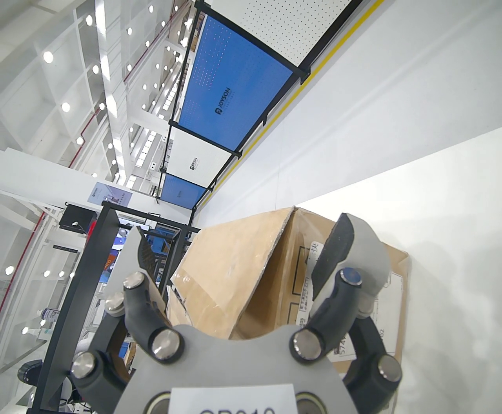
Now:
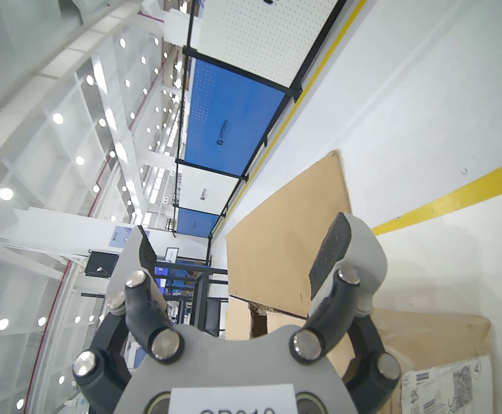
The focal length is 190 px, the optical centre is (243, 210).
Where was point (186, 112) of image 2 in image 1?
[187, 75]
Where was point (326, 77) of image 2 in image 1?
[336, 64]
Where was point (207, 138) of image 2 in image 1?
[206, 105]
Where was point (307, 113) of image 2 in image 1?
[311, 97]
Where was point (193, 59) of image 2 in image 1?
[205, 15]
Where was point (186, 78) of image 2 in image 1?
[193, 38]
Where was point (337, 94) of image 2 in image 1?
[343, 82]
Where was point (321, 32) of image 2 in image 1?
[341, 17]
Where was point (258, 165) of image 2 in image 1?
[253, 143]
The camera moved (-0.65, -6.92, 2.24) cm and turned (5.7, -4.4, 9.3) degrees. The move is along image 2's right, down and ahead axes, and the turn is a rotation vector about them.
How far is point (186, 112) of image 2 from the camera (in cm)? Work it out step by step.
Same point in image 1: (187, 75)
Lens distortion: too large to triangulate
Estimated depth ≈ 209.7 cm
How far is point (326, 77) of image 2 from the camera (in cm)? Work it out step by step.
Same point in image 1: (336, 64)
Lens distortion: too large to triangulate
Estimated depth ≈ 145.8 cm
